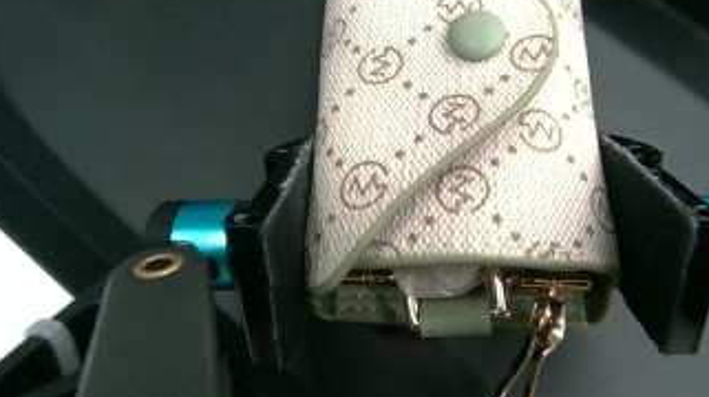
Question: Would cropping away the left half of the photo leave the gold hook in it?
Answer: yes

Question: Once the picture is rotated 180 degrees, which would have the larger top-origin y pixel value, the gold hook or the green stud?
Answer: the green stud

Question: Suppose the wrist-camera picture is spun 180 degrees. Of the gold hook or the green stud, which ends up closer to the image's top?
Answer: the gold hook

